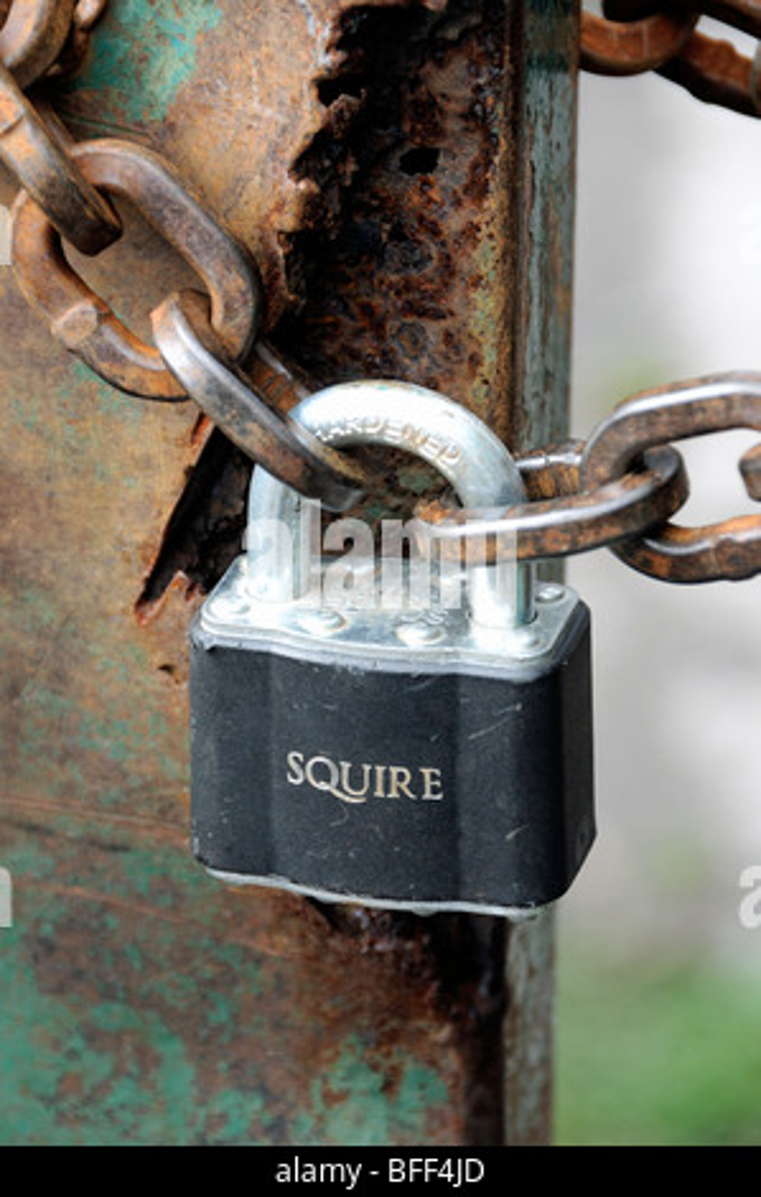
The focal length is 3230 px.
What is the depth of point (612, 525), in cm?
43.2
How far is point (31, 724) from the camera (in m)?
0.52
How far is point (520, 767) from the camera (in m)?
0.46
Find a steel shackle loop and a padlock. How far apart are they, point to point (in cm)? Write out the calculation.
Steel shackle loop: pixel (428, 444), depth ≈ 45.1 cm
Padlock: pixel (390, 699), depth ≈ 46.3 cm
Gap in the image plane ≈ 3.6 cm
Depth gap = 46.3 − 45.1 = 1.2 cm
Straight-line distance = √(gap in the image plane² + depth gap²) = √(3.6² + 1.2²) = 3.8 cm
